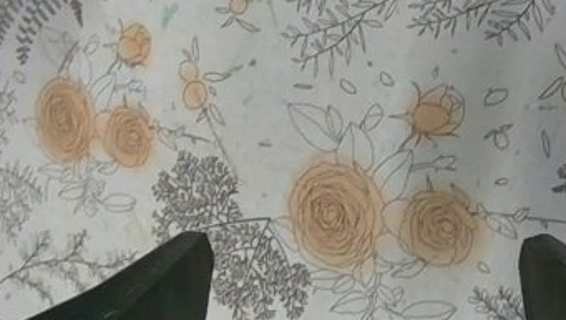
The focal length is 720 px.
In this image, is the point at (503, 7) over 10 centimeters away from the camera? Yep
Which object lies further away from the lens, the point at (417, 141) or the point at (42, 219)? point at (42, 219)
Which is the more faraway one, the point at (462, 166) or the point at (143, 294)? point at (462, 166)
